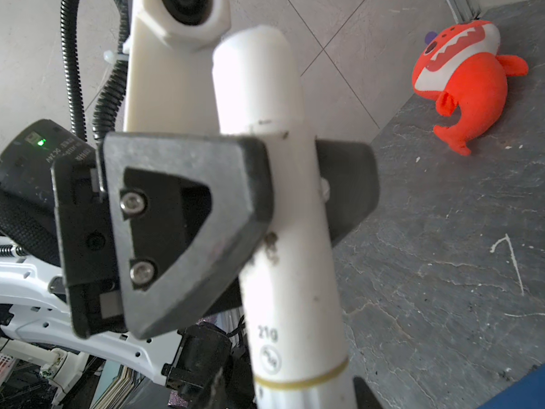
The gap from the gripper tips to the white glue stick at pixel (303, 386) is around 32 mm.
